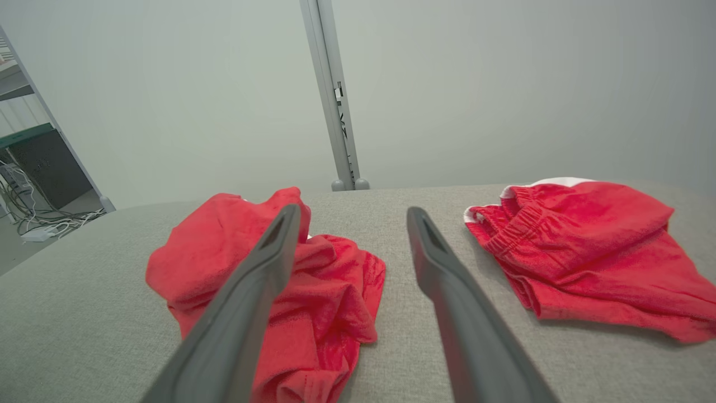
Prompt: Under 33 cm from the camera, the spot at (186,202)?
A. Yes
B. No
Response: B

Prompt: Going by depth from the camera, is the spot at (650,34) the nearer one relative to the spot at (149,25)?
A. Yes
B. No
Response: A

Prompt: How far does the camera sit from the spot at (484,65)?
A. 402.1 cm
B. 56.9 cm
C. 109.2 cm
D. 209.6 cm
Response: B

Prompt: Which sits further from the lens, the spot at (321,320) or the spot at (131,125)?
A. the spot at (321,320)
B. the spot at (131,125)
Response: B

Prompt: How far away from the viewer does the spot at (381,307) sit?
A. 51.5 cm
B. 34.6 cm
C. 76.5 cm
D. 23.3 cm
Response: D

